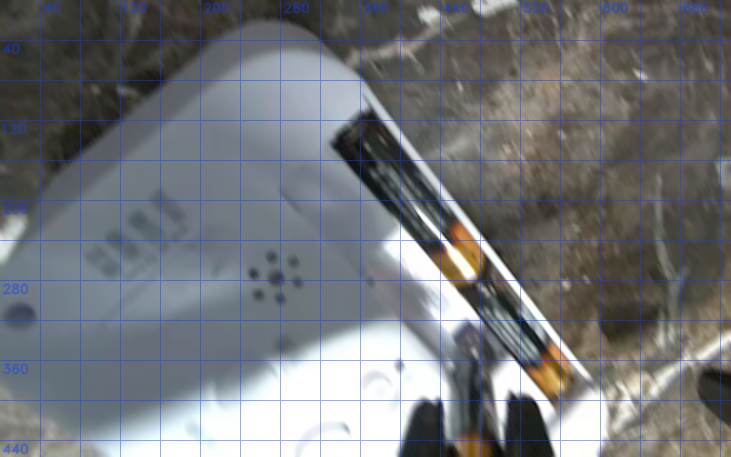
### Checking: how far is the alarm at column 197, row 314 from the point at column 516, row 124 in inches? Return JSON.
{"value_in": 4.1}

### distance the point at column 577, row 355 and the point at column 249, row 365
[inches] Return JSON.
{"value_in": 5.4}

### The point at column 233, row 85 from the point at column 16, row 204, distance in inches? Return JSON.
{"value_in": 2.9}

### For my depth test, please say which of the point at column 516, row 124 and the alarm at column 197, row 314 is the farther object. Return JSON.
{"value": "point at column 516, row 124"}

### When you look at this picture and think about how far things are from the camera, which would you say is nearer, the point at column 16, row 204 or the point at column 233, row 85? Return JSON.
{"value": "point at column 233, row 85"}

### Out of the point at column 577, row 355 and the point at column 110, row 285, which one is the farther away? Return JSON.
{"value": "point at column 577, row 355"}

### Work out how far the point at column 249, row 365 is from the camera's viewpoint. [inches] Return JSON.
{"value_in": 4.6}

